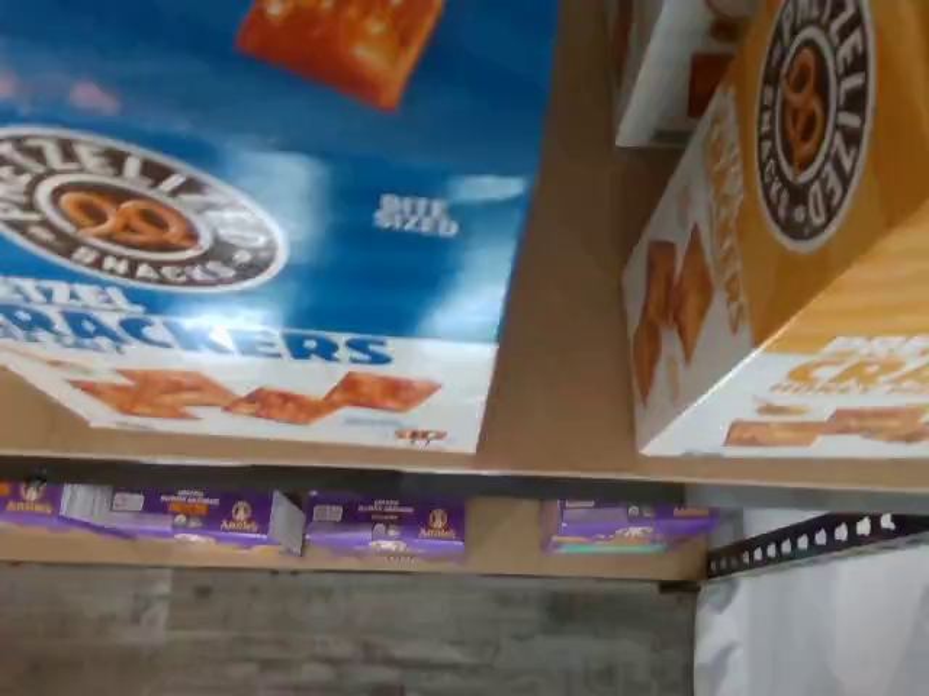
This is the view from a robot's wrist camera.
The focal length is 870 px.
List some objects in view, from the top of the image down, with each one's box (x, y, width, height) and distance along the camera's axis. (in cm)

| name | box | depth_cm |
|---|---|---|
| blue cracker box | [0, 0, 557, 451] | 15.0 |
| yellow cracker box | [623, 0, 306, 457] | 18.5 |
| purple snack box | [0, 480, 112, 52] | 76.2 |
| purple snack box | [109, 489, 196, 66] | 76.2 |
| purple snack box | [306, 492, 160, 68] | 76.6 |
| purple snack box | [543, 500, 176, 54] | 78.3 |

